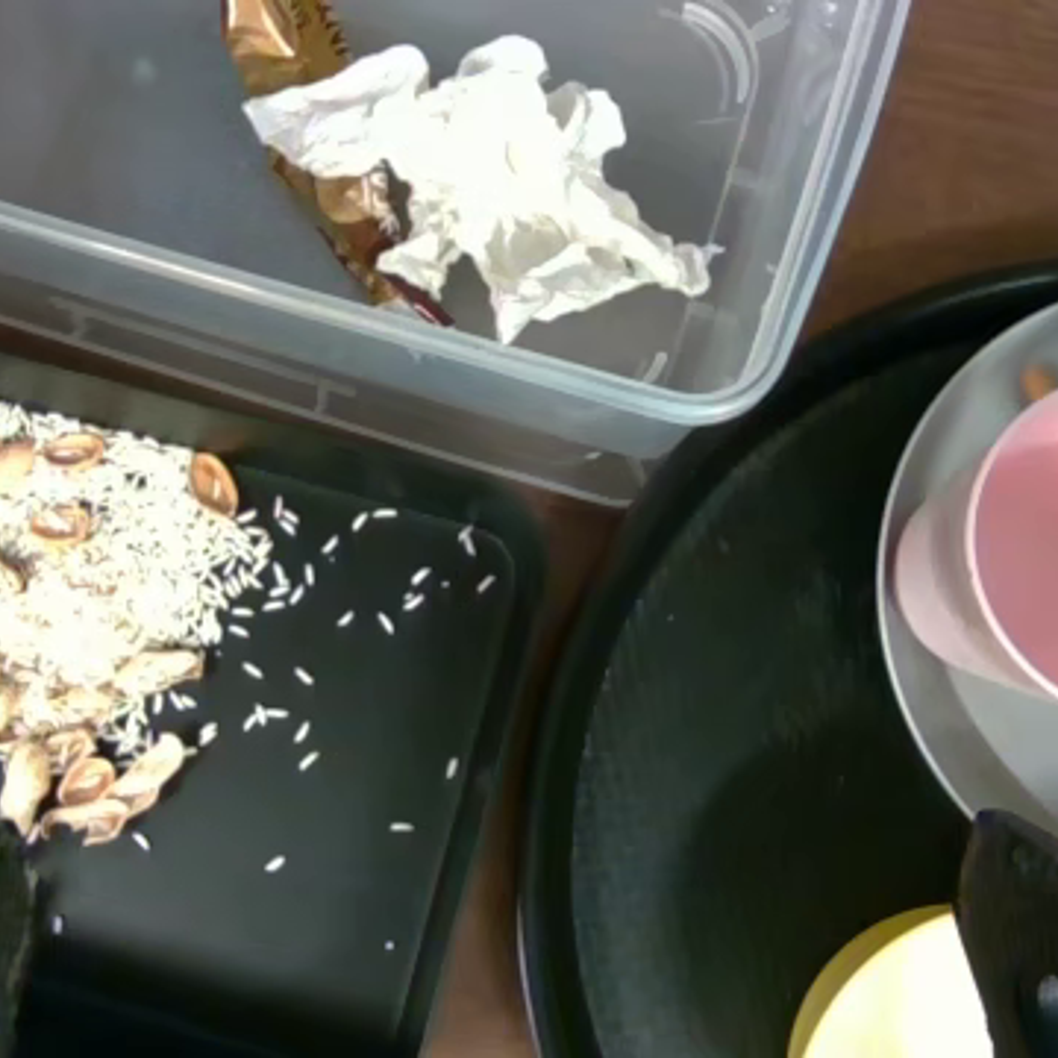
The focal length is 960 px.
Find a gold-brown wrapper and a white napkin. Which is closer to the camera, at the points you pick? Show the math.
Gold-brown wrapper: pixel (304, 54), depth ≈ 30.1 cm
White napkin: pixel (492, 145), depth ≈ 26.9 cm
Depths: 26.9 < 30.1
Closer: white napkin
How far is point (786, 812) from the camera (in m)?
0.28
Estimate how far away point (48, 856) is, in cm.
28.8
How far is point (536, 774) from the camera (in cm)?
27.4
